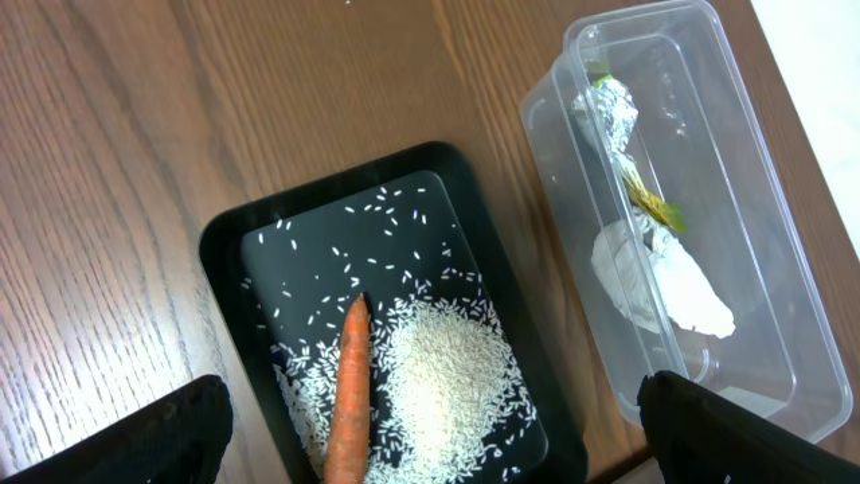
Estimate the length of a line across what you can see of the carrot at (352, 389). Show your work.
Actual size ≈ 2.2 cm
Endpoints: (336, 388), (368, 391)
Size in pixels = √((368 − 336)² + (391 − 388)²) = 32 px
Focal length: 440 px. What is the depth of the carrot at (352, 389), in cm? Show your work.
Distance = focal length × actual size / size in pixels = 440 × 2.2 / 32 = 30.3 cm
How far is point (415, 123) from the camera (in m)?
0.34
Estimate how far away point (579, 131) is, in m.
0.29
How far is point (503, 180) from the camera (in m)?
0.36
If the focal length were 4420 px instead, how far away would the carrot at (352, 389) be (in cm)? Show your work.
Distance = focal length × actual size / size in pixels = 4420 × 2.2 / 32 = 303.9 cm
